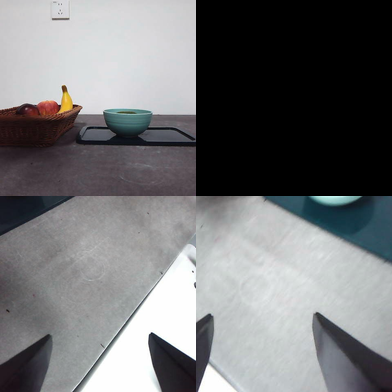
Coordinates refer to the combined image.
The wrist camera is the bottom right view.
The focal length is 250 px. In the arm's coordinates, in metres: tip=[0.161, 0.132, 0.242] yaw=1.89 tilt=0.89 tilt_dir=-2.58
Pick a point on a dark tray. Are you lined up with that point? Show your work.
Dark tray: pixel (390, 219)
Where the gripper would land, going straight down: (310, 365)
Error right in the image: about 0.132 m
Error up in the image: about 0.194 m
Image right, in the arm's axes = (cos(yaw), sin(yaw)) = (cos(1.89), sin(1.89)) = (-0.314, 0.949)
Image up, in the arm's axes = (-sin(yaw), cos(yaw)) = (-0.949, -0.314)
Move = error right * image right + error up * image up = 0.132 * (-0.314, 0.949) + 0.194 * (-0.949, -0.314) = (-0.226, 0.064) m
Goal = tip + move = (0.161, 0.132) + (-0.226, 0.064) = (-0.065, 0.196) m
Length of the move = sqrt((-0.226)^2 + 0.064^2) = 0.235 m
Lined up (within 0.02 m)? 0.235 >= 0.02, so no
